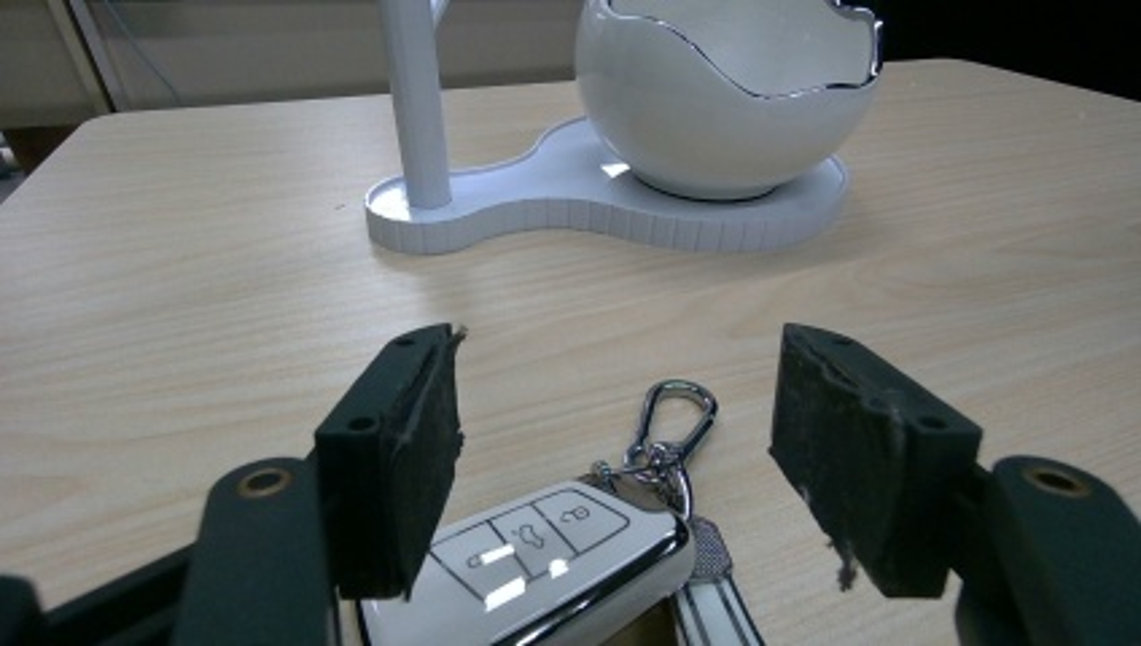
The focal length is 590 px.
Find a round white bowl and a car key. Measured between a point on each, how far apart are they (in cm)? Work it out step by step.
Round white bowl: pixel (727, 84), depth ≈ 21.6 cm
Car key: pixel (547, 569), depth ≈ 10.9 cm
Offset in the image plane ≈ 14.9 cm
Depth offset = 21.6 - 10.9 = 10.7 cm
Straight-line distance = √(offset in the image plane² + depth offset²) = √(14.9² + 10.7²) = 18.3 cm
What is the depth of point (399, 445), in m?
0.070
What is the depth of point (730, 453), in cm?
16.7
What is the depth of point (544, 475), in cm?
15.9
